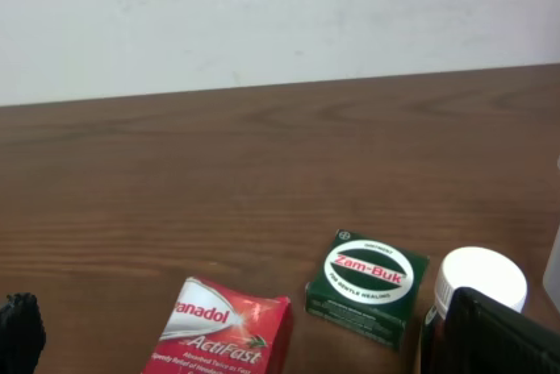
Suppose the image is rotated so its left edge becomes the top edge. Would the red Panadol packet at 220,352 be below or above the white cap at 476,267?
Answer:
Above.
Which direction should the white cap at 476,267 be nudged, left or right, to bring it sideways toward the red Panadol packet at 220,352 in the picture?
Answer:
Left.
